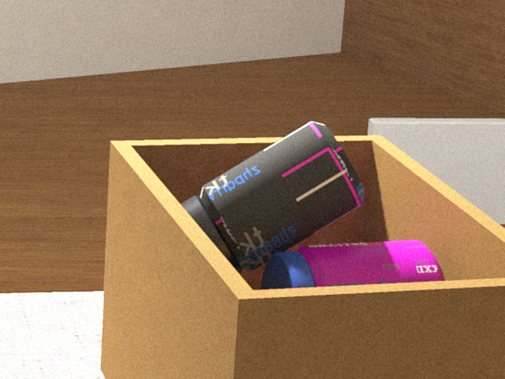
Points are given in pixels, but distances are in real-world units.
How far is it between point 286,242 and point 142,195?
97mm

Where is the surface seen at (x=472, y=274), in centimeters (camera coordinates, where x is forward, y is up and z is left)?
(109.0, -5.3, -13.7)

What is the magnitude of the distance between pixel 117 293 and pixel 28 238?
2347 mm

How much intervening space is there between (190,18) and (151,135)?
76.7cm

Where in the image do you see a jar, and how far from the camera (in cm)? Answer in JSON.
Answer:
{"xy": [278, 197], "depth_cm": 108.7}

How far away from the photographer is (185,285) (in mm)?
1024

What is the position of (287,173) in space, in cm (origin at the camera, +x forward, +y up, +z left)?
(108.9, 1.0, -2.2)

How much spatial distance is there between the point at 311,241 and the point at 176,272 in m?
0.229

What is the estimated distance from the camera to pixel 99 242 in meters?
3.516

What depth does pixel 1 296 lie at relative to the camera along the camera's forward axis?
1370 mm

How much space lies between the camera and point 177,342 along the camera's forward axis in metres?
1.046

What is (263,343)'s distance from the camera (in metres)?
0.938

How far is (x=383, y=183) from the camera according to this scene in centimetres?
122.5

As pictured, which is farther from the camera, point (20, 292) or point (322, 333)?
point (20, 292)

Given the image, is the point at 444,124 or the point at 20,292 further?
the point at 444,124

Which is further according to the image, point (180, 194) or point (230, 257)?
point (180, 194)

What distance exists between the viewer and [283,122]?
14.727 ft

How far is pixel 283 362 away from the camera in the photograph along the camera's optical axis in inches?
37.22
